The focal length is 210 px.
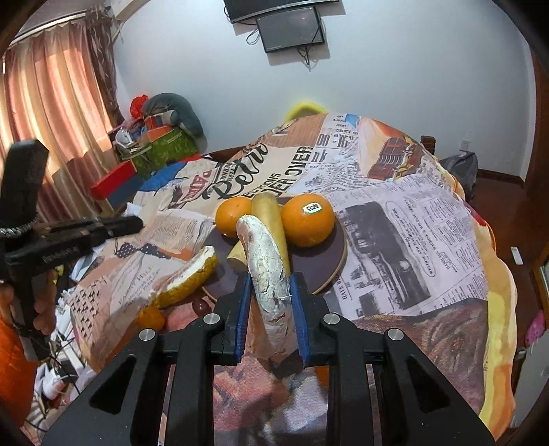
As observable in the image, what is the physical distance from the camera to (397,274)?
0.200 m

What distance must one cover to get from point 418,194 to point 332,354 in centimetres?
34.0

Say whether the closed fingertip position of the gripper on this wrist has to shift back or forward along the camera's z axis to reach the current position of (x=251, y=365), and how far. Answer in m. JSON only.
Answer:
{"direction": "forward", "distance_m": 0.032}

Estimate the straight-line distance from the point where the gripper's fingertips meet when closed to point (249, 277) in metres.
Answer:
0.023

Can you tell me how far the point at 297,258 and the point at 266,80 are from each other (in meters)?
1.443

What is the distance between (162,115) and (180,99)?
196mm

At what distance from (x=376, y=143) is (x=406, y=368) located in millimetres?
564

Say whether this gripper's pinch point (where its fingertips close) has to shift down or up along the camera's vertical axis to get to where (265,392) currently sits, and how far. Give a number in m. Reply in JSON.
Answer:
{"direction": "down", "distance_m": 0.101}

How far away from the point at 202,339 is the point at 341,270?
0.188 m

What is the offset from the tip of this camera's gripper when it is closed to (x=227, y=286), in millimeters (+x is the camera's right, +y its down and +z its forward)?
(-49, 33, 111)

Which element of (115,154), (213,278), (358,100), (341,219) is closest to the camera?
(213,278)

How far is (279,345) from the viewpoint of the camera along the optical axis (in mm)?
105

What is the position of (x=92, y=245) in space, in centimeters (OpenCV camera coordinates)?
(-13.6, 1.3, 12.1)

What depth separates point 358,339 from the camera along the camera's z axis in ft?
0.207

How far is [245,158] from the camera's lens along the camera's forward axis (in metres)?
0.535

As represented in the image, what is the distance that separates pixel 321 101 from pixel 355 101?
240mm

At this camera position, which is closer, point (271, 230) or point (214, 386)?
point (214, 386)

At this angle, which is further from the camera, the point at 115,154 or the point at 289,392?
the point at 115,154

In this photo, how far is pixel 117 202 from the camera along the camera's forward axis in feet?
3.053

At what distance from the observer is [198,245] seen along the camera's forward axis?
31.3 cm

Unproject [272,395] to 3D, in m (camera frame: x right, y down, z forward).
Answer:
(0.003, 0.139, 0.135)

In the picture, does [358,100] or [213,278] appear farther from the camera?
[358,100]

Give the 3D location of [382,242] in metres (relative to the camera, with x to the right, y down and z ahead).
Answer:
(0.142, 0.018, 0.239)

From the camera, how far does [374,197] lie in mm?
307

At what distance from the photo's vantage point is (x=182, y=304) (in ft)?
0.759

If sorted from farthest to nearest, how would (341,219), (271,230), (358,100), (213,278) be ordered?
(358,100) > (341,219) > (213,278) > (271,230)

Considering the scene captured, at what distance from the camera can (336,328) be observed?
0.233ft
